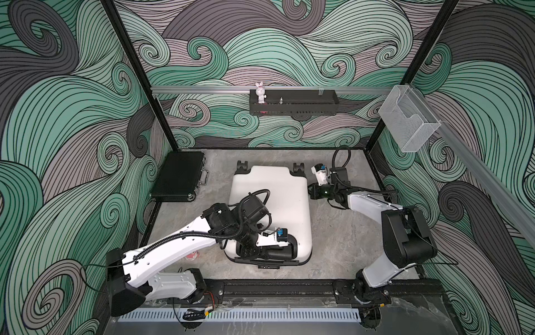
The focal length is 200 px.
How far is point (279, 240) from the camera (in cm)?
57.2
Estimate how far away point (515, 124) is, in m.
0.548
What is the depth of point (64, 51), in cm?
57.6
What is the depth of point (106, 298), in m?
0.722
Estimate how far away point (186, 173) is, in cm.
103.9
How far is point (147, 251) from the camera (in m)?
0.421
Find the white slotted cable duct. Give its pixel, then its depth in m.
(170, 314), 0.709 m
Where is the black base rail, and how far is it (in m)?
(218, 291), 0.746 m
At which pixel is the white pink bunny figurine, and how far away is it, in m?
(260, 90), 0.902 m
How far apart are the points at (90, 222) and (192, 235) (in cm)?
47.0
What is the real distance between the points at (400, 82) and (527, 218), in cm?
68.5
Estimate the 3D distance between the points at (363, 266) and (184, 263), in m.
0.719
